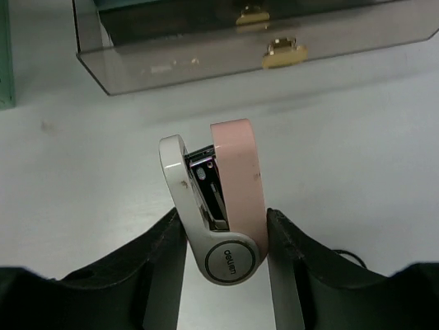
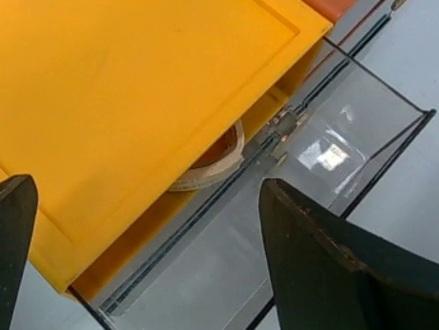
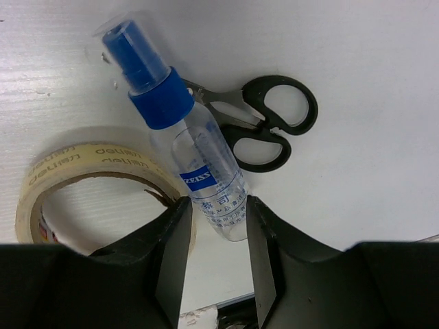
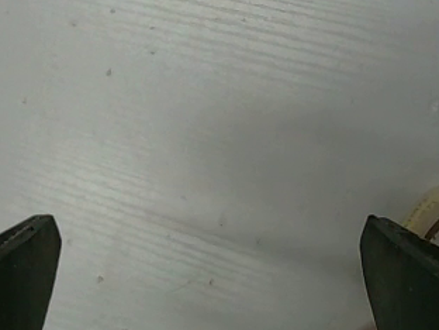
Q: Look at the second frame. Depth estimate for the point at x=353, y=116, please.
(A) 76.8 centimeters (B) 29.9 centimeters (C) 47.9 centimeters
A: C
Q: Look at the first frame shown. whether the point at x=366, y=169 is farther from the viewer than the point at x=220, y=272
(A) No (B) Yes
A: B
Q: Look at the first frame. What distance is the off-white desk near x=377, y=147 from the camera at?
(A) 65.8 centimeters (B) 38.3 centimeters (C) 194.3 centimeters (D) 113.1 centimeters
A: B
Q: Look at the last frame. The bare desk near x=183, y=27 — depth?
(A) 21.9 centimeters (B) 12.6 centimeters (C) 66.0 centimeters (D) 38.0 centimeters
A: A
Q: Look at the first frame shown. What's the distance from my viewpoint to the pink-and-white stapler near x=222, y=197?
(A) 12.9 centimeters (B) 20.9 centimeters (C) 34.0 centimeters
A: A
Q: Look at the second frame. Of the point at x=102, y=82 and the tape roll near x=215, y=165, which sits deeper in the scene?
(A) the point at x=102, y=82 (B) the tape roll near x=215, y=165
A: B
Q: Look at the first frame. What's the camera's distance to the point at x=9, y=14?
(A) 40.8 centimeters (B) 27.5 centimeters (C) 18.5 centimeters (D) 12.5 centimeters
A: A
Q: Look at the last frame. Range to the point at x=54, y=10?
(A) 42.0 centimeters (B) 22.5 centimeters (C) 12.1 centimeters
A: B
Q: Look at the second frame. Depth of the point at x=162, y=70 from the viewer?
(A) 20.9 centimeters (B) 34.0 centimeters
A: A
